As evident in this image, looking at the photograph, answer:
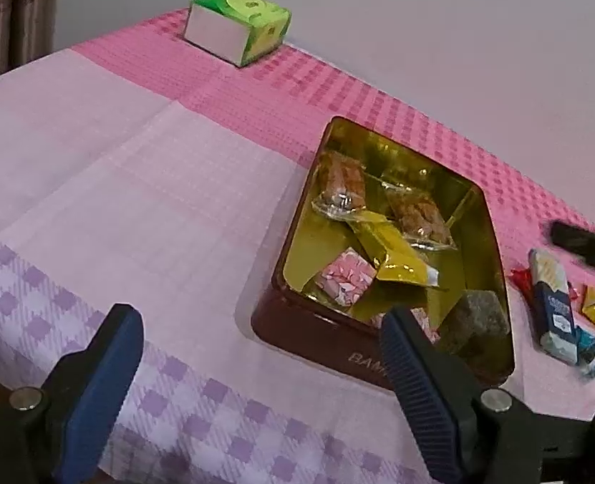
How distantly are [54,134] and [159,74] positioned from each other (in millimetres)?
167

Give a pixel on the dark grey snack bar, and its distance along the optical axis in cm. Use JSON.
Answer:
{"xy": [480, 320], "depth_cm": 27.5}

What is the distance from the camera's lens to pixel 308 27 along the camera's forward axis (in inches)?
24.76

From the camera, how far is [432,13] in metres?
0.56

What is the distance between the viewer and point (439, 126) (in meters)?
0.65

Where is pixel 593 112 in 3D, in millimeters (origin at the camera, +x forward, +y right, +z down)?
(558, 473, -186)

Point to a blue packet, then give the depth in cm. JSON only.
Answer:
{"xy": [558, 307], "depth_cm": 38.4}

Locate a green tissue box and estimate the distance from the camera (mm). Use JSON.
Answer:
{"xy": [240, 26], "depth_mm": 493}

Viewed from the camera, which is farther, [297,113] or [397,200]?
[297,113]

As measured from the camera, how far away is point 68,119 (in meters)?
0.34

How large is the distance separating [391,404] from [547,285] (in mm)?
233

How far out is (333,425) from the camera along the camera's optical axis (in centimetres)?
24.9

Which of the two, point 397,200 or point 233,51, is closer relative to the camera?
point 397,200

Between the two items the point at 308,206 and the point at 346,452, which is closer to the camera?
the point at 346,452

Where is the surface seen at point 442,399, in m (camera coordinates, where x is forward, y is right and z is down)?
(0.080, 0.029, 0.031)

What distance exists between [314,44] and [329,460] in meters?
0.60

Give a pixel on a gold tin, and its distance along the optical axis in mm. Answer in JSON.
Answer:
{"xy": [480, 209], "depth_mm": 415}

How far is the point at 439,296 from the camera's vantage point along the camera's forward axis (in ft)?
1.19

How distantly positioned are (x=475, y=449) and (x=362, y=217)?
321 mm

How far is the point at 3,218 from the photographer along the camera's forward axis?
0.25 m

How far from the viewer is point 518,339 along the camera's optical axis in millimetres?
365
